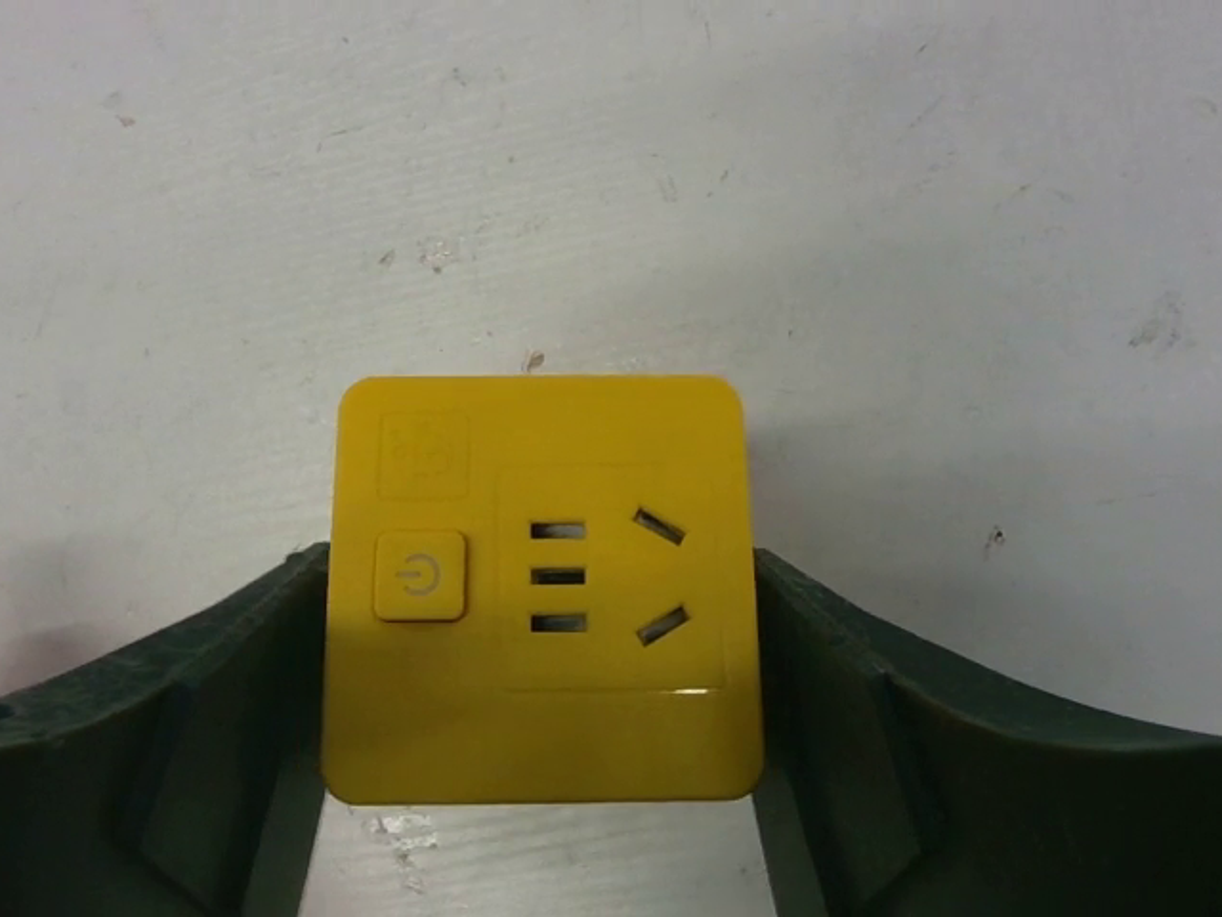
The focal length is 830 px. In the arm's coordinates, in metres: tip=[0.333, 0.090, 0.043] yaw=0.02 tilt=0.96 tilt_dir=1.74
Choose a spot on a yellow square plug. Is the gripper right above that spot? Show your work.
Yellow square plug: pixel (543, 583)
Where the gripper would land: (536, 558)
Offset right in the image ≈ 0.009 m
Offset up in the image ≈ -0.001 m
Image right, in the arm's axes = (cos(yaw), sin(yaw)) = (cos(0.02), sin(0.02)) = (1.000, 0.020)
Image up, in the arm's axes = (-sin(yaw), cos(yaw)) = (-0.020, 1.000)
Move = offset right × image right + offset up × image up = 0.009 × (1.000, 0.020) + (-0.001) × (-0.020, 1.000) = (0.009, -0.001) m
Goal = tip + move = (0.333, 0.090) + (0.009, -0.001) = (0.342, 0.089) m
Distance to move = √(0.009² + (-0.001)²) = 0.009 m
Lined up (within 0.02 m)? 0.009 < 0.02, so yes
